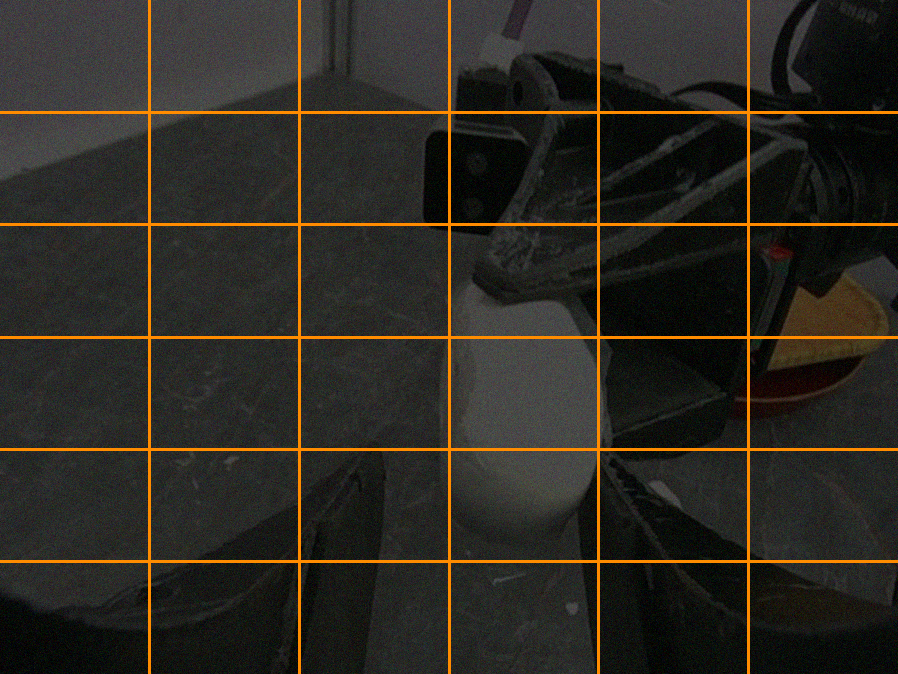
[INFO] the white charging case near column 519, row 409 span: 4.2 centimetres
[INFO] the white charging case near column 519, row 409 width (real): 2.9 centimetres
